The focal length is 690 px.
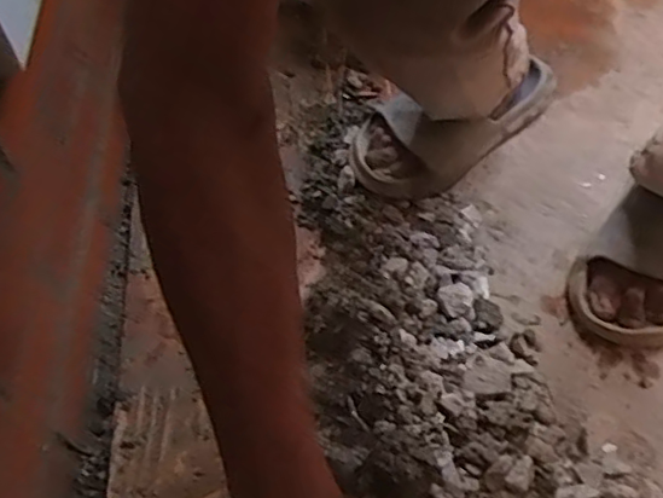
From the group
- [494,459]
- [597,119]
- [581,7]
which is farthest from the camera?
[581,7]

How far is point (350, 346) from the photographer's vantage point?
2.048 feet

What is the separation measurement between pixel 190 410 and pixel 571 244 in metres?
0.413

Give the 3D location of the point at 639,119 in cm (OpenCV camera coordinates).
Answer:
(35.3, -14.9, 80.6)

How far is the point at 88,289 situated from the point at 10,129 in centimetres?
22.9

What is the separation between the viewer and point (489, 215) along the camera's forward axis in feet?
2.411

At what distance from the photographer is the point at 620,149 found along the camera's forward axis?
2.579 feet

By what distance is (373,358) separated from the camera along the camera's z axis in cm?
61.6

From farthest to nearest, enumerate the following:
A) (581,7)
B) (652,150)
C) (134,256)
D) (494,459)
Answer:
1. (581,7)
2. (134,256)
3. (652,150)
4. (494,459)

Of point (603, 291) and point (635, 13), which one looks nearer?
point (603, 291)

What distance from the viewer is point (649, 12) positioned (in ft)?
2.965

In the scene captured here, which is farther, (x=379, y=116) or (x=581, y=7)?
(x=581, y=7)

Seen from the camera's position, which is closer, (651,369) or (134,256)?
(651,369)

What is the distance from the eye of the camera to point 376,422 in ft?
1.940

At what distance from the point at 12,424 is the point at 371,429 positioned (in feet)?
0.931

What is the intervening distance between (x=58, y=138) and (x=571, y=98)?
1.912ft

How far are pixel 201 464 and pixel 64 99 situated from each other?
0.339 meters

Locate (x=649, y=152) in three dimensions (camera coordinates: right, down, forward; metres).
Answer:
(0.288, -0.088, 0.640)

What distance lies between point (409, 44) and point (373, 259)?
0.308m

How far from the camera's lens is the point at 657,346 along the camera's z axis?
0.649m

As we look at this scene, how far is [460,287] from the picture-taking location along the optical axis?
0.673 metres

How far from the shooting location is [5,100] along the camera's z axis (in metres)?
0.463

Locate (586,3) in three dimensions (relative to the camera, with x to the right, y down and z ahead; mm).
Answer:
(328, -318, 899)
